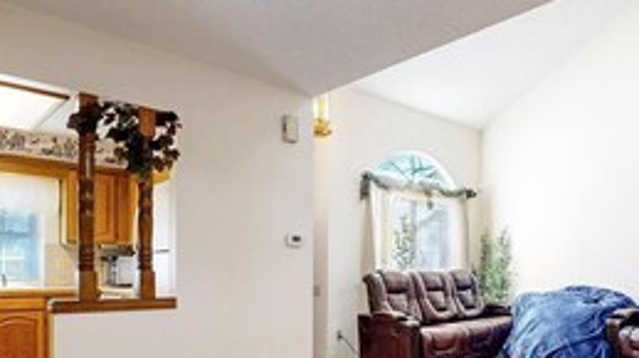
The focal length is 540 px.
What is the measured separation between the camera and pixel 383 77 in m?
5.86

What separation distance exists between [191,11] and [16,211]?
3542 millimetres

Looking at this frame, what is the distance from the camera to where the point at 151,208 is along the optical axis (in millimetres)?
3379

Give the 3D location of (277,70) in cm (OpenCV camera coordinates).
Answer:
(-18, -61, 354)

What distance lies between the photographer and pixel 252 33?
10.0 feet

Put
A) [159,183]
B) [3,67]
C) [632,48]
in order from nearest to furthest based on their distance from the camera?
1. [3,67]
2. [159,183]
3. [632,48]

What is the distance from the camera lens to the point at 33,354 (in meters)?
4.92

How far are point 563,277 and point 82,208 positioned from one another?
508cm

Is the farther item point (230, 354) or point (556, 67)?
point (556, 67)

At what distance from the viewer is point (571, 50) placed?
248 inches

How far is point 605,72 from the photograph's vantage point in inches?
233

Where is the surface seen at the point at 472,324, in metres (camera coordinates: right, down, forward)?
(1.60, 1.49, 5.14)

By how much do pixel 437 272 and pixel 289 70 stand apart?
10.4 feet

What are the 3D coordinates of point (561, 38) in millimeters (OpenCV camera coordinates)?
(2842, -1598, 6048)

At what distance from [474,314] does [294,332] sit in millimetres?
2828

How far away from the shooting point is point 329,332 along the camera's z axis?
5538mm

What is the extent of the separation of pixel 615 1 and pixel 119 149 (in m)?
5.22

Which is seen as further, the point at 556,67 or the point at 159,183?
the point at 556,67

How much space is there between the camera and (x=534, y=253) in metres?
6.35

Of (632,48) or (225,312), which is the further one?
(632,48)

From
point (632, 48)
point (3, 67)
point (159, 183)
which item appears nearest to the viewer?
point (3, 67)

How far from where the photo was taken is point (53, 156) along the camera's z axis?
17.9ft

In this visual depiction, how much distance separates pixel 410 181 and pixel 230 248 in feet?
10.8
